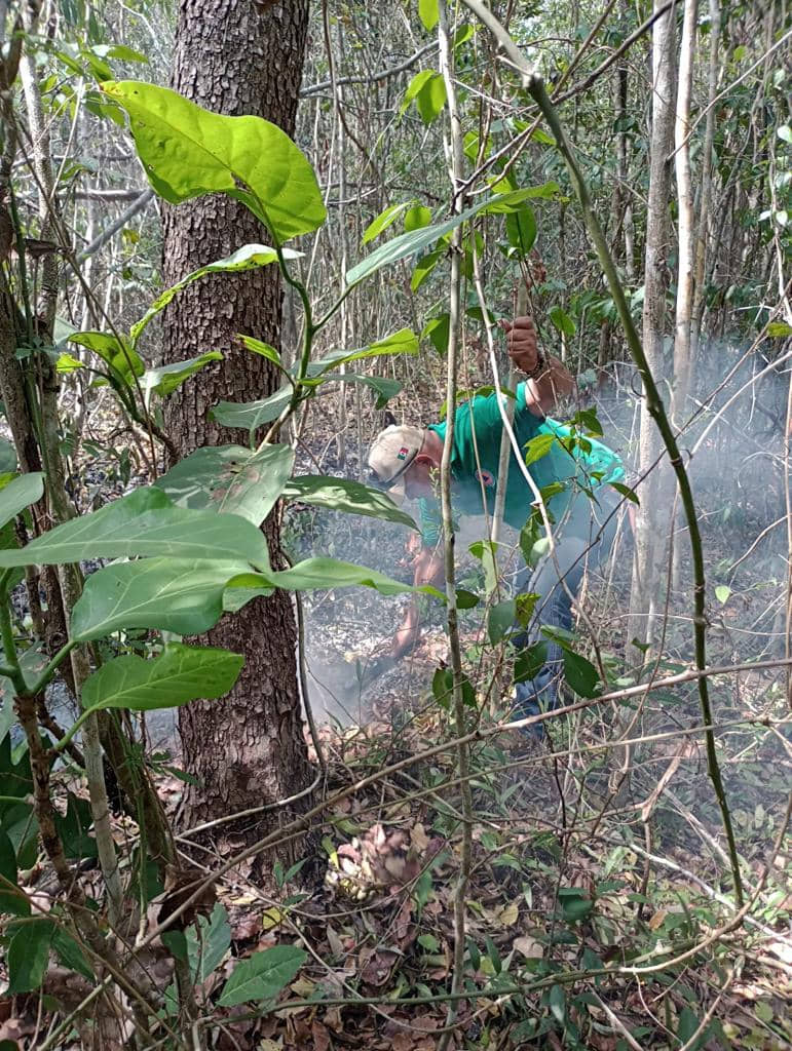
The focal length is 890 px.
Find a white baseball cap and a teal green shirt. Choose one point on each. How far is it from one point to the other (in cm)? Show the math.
White baseball cap: pixel (394, 456), depth: about 323.8 cm
Teal green shirt: pixel (542, 470), depth: about 305.9 cm
Offset across the image: about 51.6 cm
Depth offset = 323.8 - 305.9 = 17.9 cm
Straight-line distance = sqrt(offset across the image^2 + depth offset^2) = sqrt(51.6^2 + 17.9^2) = 54.6 cm
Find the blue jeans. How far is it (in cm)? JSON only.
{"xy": [555, 612], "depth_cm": 280.2}
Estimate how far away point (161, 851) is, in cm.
138.6
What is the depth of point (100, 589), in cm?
103.5
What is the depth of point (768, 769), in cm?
275.2
